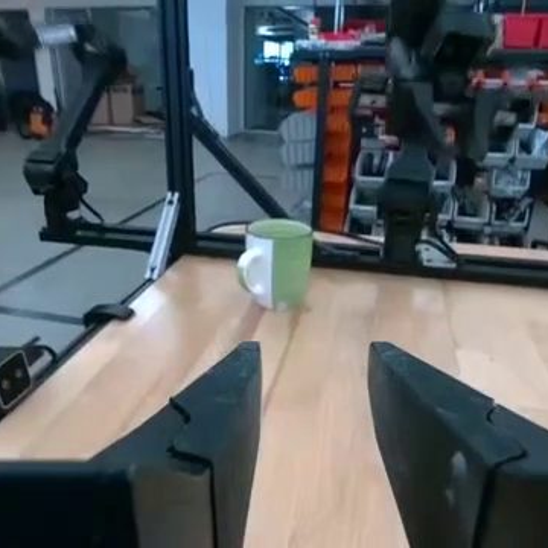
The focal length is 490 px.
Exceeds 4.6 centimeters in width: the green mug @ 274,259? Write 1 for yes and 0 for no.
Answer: 1
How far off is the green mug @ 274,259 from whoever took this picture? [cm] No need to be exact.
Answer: Approx. 61 centimeters
